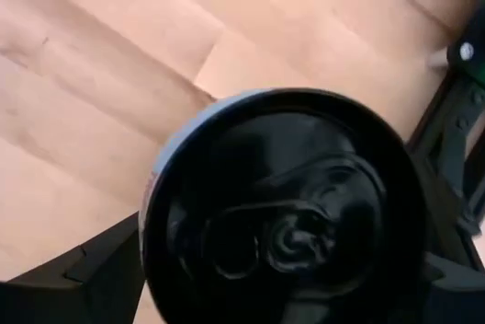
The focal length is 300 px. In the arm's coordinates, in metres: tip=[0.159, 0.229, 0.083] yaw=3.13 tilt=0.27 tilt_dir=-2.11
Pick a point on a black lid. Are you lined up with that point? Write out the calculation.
Black lid: pixel (285, 221)
Going straight down, the gripper lands at: (239, 218)
Error right in the picture ≈ 0.007 m
Error up in the picture ≈ 0.007 m
Picture right, in the arm's axes = (cos(yaw), sin(yaw)) = (cos(3.13), sin(3.13)) = (-1.000, 0.012)
Picture up, in the arm's axes = (-sin(yaw), cos(yaw)) = (-0.012, -1.000)
Move = error right · picture right + error up · picture up = 0.007 · (-1.000, 0.012) + 0.007 · (-0.012, -1.000) = (-0.007, -0.007) m
Goal = tip + move = (0.159, 0.229) + (-0.007, -0.007) = (0.152, 0.222) m
Length of the move = √((-0.007)² + (-0.007)²) = 0.010 m
Lined up (within 0.02 m)? 0.010 < 0.02, so yes
